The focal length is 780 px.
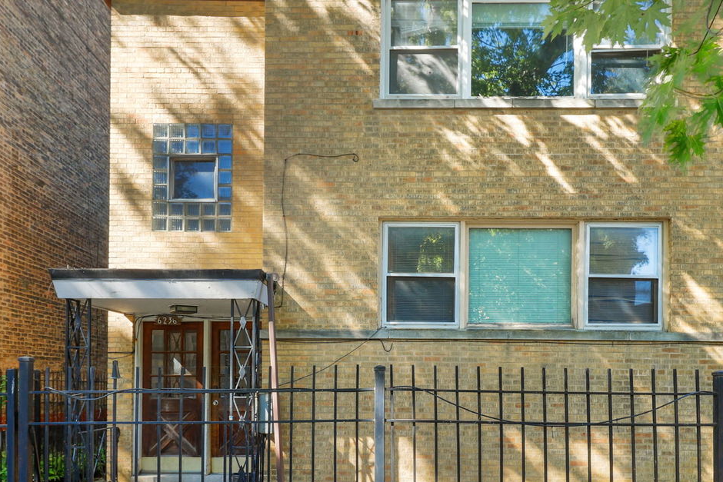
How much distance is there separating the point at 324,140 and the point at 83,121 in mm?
8746

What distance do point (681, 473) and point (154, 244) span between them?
295 inches

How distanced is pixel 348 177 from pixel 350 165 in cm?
14

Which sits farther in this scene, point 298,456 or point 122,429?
point 122,429

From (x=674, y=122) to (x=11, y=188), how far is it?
11163mm

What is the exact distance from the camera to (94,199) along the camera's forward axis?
16.9 meters

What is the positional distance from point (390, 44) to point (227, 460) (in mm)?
5747

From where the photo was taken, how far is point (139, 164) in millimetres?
11105

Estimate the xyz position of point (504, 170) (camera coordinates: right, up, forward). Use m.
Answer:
(1.73, 0.86, 9.42)

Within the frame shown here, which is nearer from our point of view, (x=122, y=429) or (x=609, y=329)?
(x=609, y=329)

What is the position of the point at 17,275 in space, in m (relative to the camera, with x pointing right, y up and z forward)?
(-5.82, -0.59, 13.14)

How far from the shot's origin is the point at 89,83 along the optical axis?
16629 mm

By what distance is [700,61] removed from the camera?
4597 millimetres

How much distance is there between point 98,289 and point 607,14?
20.3 ft

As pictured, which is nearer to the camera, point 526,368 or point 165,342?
point 526,368

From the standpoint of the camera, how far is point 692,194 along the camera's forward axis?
9311mm

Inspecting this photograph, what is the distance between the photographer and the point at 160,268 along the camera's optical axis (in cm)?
992

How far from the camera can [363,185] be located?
949cm

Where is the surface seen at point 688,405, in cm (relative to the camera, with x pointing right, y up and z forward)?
(383, -193, 911)

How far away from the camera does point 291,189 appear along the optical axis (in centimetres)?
948

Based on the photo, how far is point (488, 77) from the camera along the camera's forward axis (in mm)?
9733
